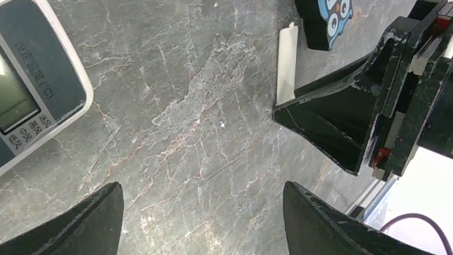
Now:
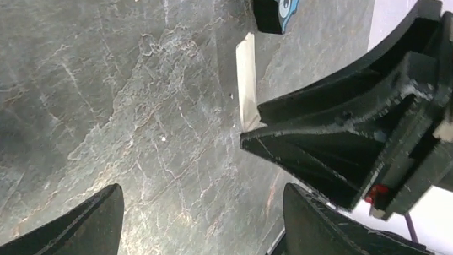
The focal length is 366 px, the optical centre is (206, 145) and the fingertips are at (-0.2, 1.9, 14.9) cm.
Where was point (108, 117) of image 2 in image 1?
[184, 96]
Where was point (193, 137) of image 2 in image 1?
[246, 130]
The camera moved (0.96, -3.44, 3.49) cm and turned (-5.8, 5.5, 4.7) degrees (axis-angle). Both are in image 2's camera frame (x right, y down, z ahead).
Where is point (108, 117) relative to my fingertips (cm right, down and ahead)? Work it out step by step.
Same point in image 1: (184, 96)
Lens distortion: small
Without the rotation = (184, 96) rotated by (5.8, -5.5, -4.7) degrees = (142, 60)
Shift in y = 60 - 117 = -57 px
Pixels from centre = 60 - 145 = -85 px
Depth = (focal length * move down - pixels from centre * move ahead) / shift = (366 * (-3.44) - (-85) * 3.49) / (-57) = (-1259.04 - (-296.65)) / (-57) = -962.39 / (-57) = 16.9 cm
Right of the camera = (x - centre x) * depth / focal length = (108 - 206) * 16.9 / 366 = -4.5 cm
Down from the camera = (y - centre y) * depth / focal length = (117 - 145) * 16.9 / 366 = -1.3 cm
Offset = (right, down, depth) - fingertips = (-4.5, -1.3, 16.9) - (-0.2, 1.9, 14.9) = (-4.3, -3.2, 2.0) cm
Between the fingers? no
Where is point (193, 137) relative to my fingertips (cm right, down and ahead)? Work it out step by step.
Same point in image 1: (246, 130)
Lens distortion: small
Without the rotation = (246, 130) rotated by (5.8, -5.5, -4.7) degrees = (208, 91)
Shift in y = 91 - 137 = -46 px
Pixels from centre = 91 - 145 = -54 px
Depth = (focal length * move down - pixels from centre * move ahead) / shift = (366 * (-3.44) - (-54) * 3.49) / (-46) = (-1259.04 - (-188.46)) / (-46) = -1070.58 / (-46) = 23.3 cm
Right of the camera = (x - centre x) * depth / focal length = (193 - 206) * 23.3 / 366 = -0.8 cm
Down from the camera = (y - centre y) * depth / focal length = (137 - 145) * 23.3 / 366 = -0.5 cm
Offset = (right, down, depth) - fingertips = (-0.8, -0.5, 23.3) - (-0.2, 1.9, 14.9) = (-0.6, -2.4, 8.4) cm
Between the fingers? no
